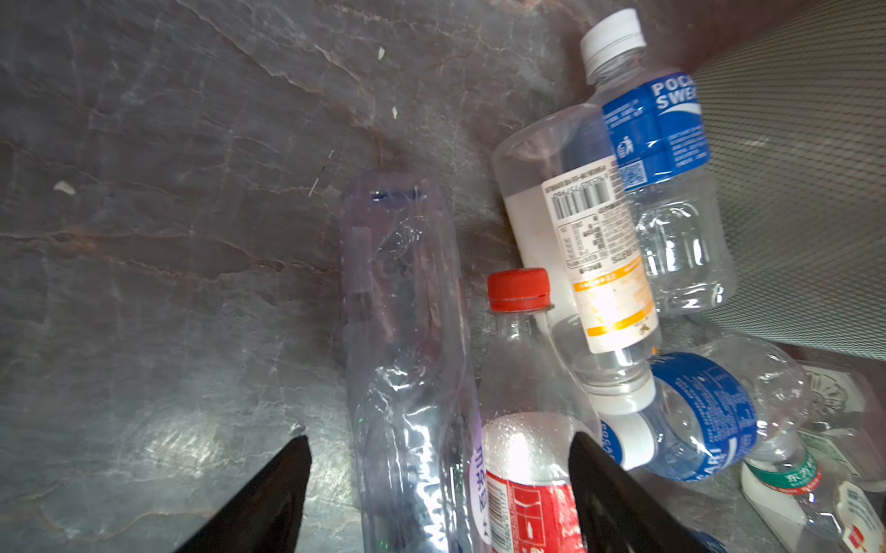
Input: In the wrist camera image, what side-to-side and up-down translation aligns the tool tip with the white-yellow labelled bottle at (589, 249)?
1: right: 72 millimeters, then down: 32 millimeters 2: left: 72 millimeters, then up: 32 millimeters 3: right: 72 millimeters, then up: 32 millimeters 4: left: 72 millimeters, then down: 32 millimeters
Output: 3: right: 72 millimeters, then up: 32 millimeters
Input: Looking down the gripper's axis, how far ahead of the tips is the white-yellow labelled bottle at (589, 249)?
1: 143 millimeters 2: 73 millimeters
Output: 2: 73 millimeters
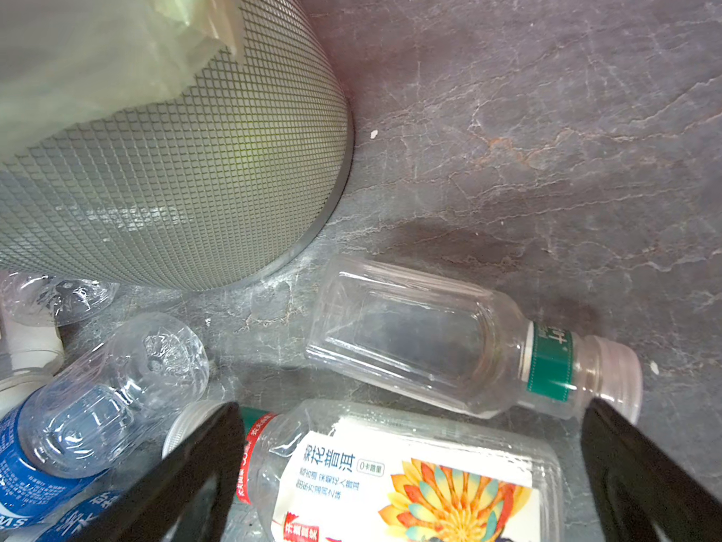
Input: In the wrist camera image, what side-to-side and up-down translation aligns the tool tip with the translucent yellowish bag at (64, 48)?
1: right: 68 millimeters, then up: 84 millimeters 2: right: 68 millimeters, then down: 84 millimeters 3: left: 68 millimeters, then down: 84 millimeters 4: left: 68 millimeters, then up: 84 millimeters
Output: 4: left: 68 millimeters, then up: 84 millimeters
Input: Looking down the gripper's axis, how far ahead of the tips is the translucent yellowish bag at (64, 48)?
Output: 18 millimeters
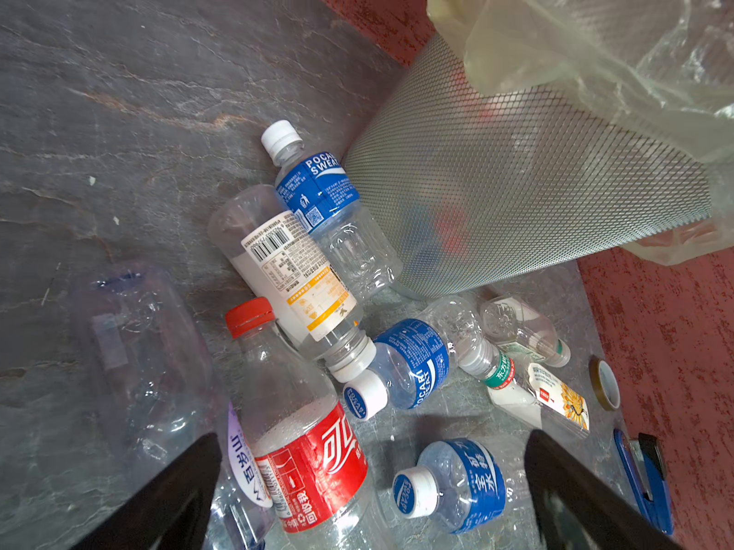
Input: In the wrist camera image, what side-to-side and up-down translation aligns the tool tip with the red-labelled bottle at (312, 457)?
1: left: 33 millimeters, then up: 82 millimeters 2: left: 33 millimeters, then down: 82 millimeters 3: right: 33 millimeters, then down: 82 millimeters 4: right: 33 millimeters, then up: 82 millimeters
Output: 2: left: 33 millimeters, then down: 82 millimeters
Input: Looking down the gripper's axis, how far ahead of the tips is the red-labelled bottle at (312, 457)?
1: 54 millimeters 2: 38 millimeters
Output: 1: 54 millimeters
